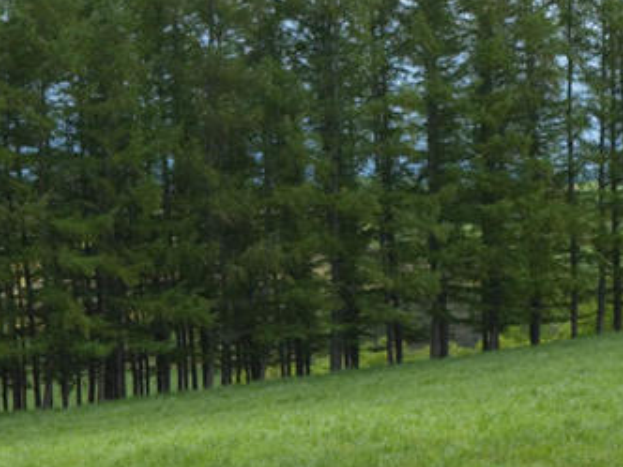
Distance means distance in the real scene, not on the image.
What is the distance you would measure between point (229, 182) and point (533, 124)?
13.6 metres

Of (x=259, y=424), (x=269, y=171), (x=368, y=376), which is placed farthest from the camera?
(x=269, y=171)

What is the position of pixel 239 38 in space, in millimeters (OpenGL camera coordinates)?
(-2650, 7022, -31846)

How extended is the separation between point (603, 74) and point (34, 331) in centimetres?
2586

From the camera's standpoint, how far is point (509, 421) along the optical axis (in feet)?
42.5

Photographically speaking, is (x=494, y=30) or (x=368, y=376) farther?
(x=494, y=30)

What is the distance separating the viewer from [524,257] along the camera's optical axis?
35.1 metres

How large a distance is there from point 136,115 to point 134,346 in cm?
820

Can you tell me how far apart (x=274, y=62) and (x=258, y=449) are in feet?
68.1

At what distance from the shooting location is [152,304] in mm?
30105

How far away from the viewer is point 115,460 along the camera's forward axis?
11907 millimetres

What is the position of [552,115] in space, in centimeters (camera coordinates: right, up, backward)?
(959, 479, -3760)

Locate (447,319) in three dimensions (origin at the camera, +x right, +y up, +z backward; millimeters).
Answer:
(5284, -3433, -36353)

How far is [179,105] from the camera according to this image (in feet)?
107

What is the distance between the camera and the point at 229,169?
33.2 m

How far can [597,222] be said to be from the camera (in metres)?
37.6

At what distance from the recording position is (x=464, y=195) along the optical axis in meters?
35.8

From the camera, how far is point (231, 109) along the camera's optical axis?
30961mm

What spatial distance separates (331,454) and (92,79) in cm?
2172

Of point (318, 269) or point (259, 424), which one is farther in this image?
point (318, 269)

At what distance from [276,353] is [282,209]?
31.0 feet

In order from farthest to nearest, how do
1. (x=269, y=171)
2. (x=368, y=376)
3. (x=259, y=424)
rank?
(x=269, y=171) → (x=368, y=376) → (x=259, y=424)

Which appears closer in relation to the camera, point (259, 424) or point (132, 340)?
point (259, 424)
